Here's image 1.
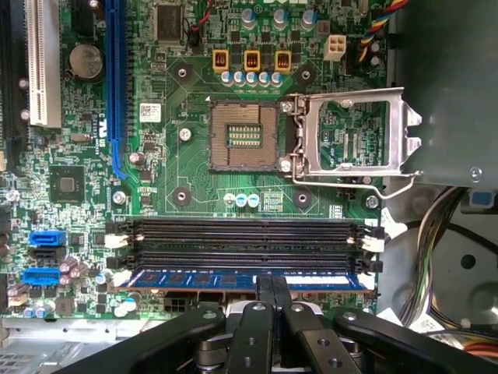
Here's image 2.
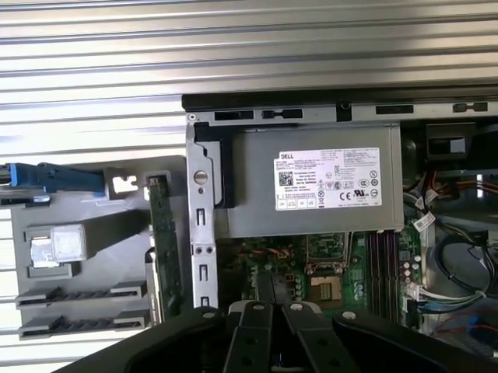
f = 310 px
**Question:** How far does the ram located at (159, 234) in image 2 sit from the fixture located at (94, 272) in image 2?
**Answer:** Approximately 12.8 cm

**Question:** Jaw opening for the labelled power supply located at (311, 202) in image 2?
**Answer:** Approximately 7.7 cm

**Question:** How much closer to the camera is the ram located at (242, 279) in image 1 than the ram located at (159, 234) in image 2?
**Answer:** 13.0 cm

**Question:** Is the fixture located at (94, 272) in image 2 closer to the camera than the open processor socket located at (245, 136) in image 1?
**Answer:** No

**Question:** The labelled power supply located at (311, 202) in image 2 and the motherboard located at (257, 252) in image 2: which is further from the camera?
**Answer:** The motherboard

